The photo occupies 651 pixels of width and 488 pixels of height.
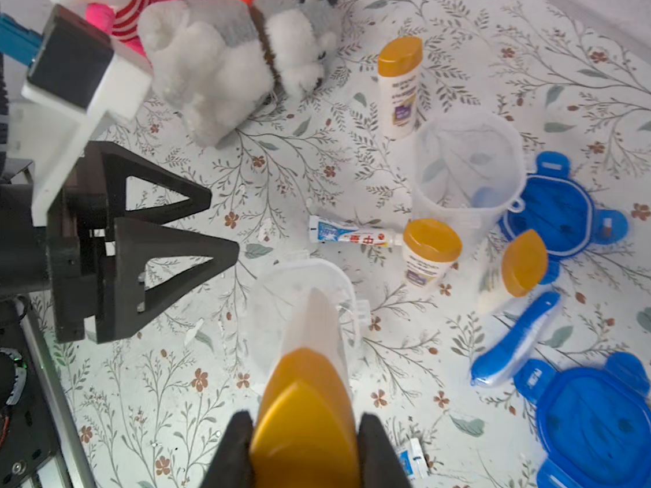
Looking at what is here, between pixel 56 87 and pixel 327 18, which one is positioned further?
pixel 327 18

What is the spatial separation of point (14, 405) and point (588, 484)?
546 millimetres

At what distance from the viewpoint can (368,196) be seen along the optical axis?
43.4cm

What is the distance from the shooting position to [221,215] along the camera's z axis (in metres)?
0.455

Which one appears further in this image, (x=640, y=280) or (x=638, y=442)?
(x=640, y=280)

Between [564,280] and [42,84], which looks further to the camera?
[564,280]

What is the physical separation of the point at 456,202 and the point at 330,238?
0.160 meters

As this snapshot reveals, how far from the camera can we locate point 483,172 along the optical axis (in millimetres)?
282

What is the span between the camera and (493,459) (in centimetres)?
34.5

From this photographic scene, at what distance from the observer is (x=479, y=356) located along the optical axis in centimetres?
37.0

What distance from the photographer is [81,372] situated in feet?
1.385

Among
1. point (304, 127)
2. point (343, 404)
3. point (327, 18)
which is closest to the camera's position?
point (343, 404)

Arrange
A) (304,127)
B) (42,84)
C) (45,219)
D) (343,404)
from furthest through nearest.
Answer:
(304,127)
(45,219)
(42,84)
(343,404)

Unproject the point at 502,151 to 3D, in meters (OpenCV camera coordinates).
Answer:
(0.126, -0.062, 0.281)

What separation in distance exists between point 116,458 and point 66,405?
0.084 metres

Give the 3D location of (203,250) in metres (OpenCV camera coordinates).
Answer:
(-0.075, 0.003, 0.231)

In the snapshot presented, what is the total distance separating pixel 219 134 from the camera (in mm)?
464

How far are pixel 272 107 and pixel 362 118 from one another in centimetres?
11.7

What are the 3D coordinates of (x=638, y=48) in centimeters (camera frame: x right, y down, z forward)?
(34.6, -20.4, 43.8)

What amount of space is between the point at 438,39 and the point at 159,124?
0.381m

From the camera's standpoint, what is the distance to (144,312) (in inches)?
8.73

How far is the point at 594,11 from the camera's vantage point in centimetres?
46.5

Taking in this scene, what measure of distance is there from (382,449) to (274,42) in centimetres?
42.4
